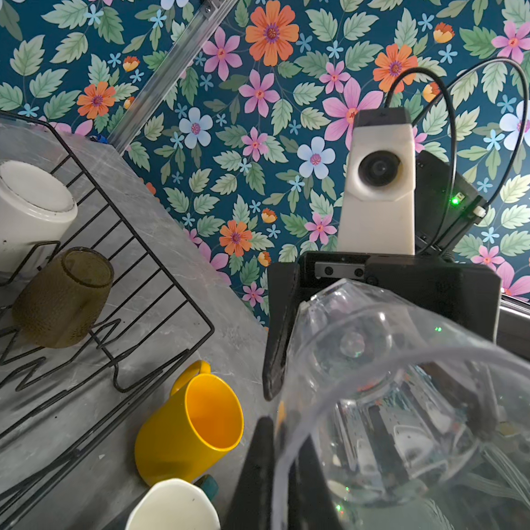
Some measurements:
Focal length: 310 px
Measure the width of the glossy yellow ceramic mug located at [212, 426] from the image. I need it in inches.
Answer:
approximately 3.0 in
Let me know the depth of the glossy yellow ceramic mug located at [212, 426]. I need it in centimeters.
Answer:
approximately 36.2 cm
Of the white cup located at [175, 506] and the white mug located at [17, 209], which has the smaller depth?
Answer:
the white cup
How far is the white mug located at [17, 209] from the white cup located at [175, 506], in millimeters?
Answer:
approximately 285 mm
